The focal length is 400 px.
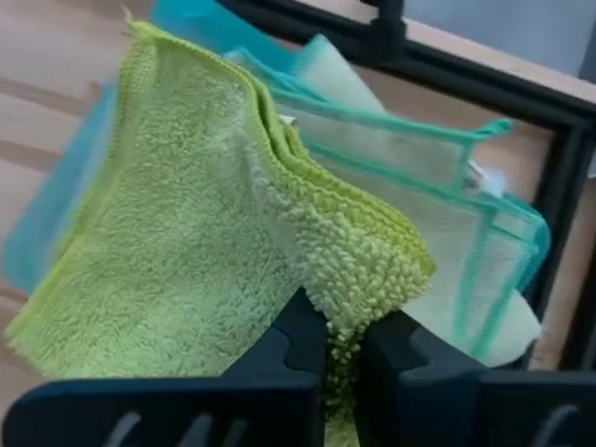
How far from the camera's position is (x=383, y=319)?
0.079 metres

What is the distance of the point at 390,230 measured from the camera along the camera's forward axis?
9.0 centimetres

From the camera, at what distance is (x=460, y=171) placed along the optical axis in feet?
0.660

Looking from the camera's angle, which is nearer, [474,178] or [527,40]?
[474,178]

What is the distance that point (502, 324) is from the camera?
0.684 ft

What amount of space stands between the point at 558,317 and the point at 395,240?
267 mm

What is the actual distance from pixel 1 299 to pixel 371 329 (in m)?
0.302

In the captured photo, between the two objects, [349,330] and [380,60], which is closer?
[349,330]

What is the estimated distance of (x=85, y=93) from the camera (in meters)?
0.283

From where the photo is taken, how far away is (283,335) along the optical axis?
0.236ft

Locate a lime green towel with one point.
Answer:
[204,236]

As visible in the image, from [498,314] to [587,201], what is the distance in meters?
0.149

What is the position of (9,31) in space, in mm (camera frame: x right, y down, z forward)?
(-202, -134, 280)

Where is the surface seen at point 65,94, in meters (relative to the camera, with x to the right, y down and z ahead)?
(-0.163, -0.090, 0.282)

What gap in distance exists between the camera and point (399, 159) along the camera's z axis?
0.203 meters

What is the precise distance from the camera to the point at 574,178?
0.277 m

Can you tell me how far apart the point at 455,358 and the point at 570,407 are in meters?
0.027

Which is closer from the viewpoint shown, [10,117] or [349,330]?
[349,330]
